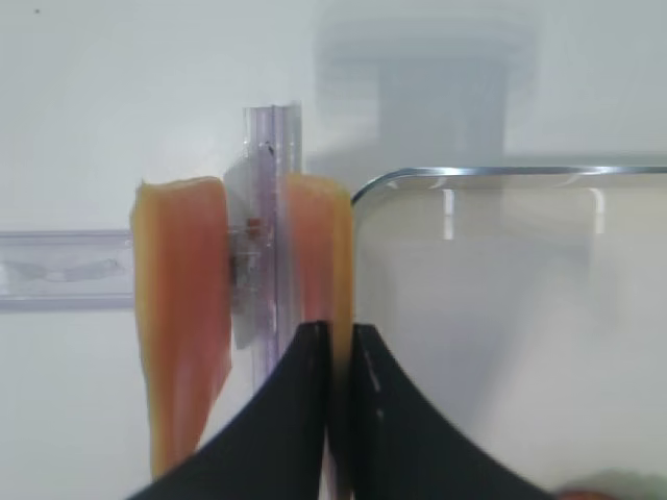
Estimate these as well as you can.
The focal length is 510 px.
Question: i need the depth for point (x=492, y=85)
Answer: The distance from the camera to point (x=492, y=85) is 212 millimeters.

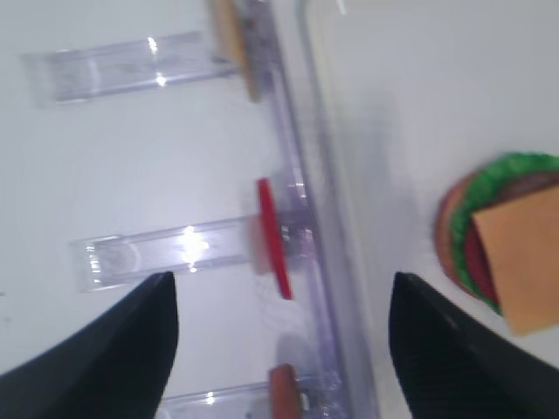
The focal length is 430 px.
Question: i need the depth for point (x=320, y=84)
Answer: The distance from the camera to point (x=320, y=84) is 318 millimeters.

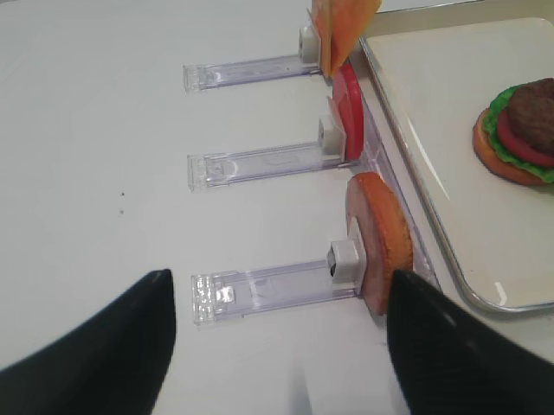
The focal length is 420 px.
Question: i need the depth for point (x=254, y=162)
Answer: The distance from the camera to point (x=254, y=162) is 408 millimeters.

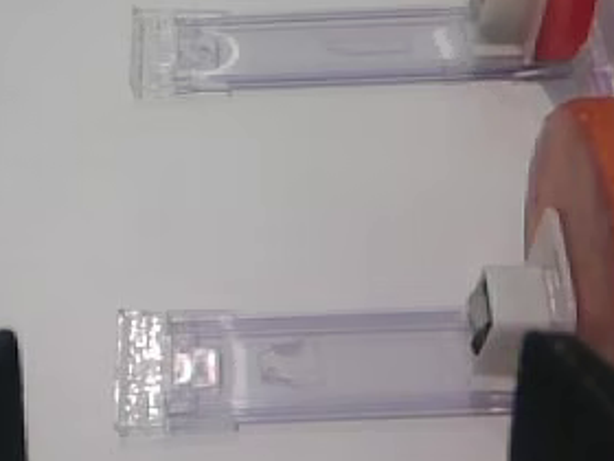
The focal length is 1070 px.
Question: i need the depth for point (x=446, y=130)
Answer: The distance from the camera to point (x=446, y=130) is 382 millimeters.

